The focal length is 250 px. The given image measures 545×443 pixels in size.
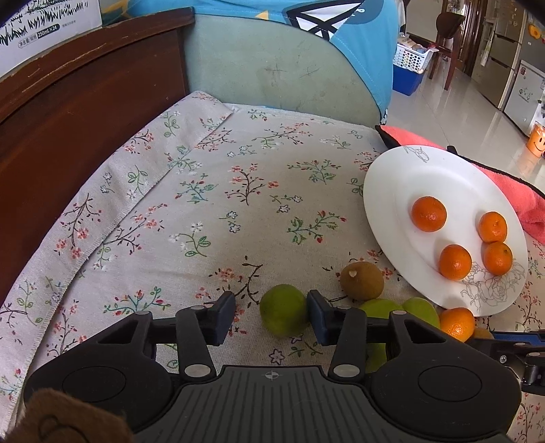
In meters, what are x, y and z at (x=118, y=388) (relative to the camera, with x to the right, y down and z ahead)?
(-0.040, 0.039, 0.048)

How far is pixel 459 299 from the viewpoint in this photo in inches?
6.24

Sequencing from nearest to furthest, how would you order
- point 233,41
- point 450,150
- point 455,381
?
point 455,381
point 450,150
point 233,41

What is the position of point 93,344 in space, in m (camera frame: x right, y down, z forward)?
(-0.059, 0.036, 0.063)

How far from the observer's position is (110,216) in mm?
206

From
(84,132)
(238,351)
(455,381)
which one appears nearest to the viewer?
(455,381)

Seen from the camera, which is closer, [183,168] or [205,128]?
[183,168]

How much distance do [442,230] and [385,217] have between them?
0.066 meters

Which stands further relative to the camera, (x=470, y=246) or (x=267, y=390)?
(x=470, y=246)

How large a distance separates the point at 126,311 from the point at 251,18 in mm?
378

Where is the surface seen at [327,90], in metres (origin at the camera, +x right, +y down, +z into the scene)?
(0.079, -0.212, 0.321)

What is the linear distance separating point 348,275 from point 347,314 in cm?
7.2

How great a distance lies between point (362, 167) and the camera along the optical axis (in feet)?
0.894

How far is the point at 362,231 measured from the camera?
0.213 meters

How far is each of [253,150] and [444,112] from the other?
1.672m

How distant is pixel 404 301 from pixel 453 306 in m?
0.043

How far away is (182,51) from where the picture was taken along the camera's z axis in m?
0.303

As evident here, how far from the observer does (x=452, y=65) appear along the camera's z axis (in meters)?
1.452

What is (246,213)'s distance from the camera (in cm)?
22.1

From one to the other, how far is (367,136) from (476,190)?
16.6 cm

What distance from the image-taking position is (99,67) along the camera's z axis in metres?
0.169

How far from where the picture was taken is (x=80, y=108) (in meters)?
0.169

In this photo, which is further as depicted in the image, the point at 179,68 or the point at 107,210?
the point at 179,68
